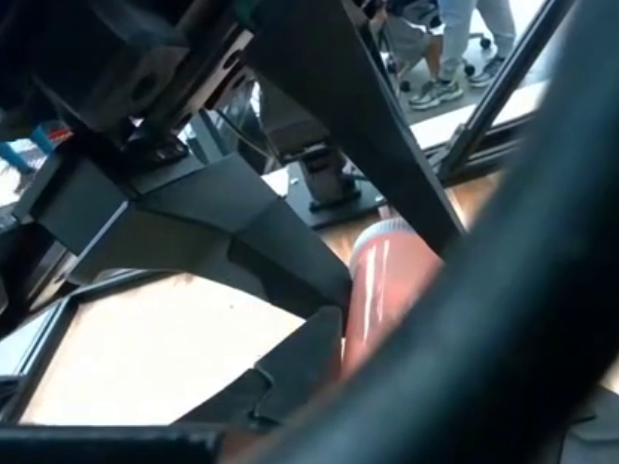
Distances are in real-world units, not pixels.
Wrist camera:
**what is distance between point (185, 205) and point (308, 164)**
Straight line: 438 millimetres.

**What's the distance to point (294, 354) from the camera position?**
That's 80 millimetres.

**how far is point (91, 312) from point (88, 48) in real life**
It comes to 612 millimetres.

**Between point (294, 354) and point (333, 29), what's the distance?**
About 67 millimetres, straight-line.

